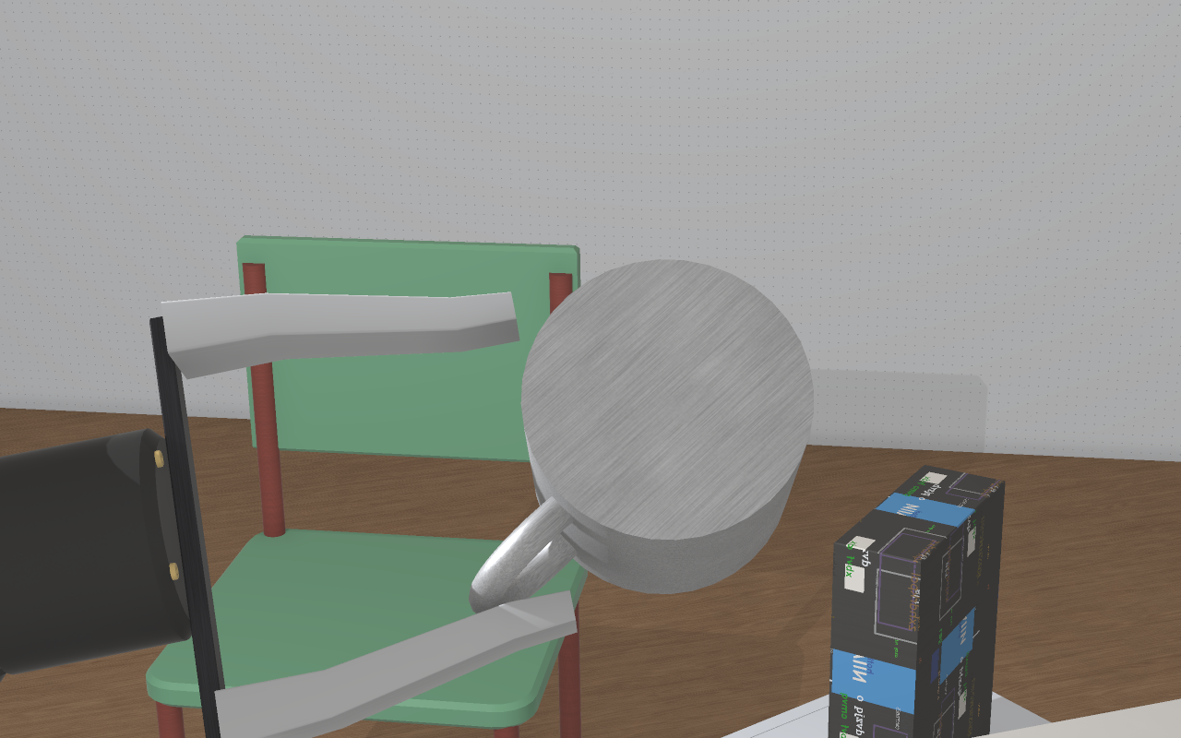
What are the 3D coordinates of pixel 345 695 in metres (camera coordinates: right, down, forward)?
(-0.070, 0.093, 0.548)

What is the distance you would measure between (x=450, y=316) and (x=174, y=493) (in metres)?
0.098

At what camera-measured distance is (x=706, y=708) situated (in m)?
2.935

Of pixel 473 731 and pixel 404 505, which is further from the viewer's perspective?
pixel 404 505

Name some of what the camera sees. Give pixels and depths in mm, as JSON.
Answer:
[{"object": "mug", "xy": [655, 433], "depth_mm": 541}]

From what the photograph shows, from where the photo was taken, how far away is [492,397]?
2.345 metres

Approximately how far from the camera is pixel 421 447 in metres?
2.384

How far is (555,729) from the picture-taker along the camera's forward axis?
288.2 cm

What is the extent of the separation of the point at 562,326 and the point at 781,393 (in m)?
0.066

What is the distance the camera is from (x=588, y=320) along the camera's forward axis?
0.552 m

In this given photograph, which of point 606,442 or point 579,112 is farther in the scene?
point 579,112

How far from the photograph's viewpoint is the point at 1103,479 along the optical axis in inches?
147.60

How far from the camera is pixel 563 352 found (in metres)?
0.549

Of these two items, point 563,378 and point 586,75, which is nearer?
point 563,378

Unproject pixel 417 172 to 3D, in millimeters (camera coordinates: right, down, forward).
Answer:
(-350, -397, 3882)

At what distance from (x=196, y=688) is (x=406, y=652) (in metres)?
1.599

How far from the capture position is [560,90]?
3.777 m

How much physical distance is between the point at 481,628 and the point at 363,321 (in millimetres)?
101
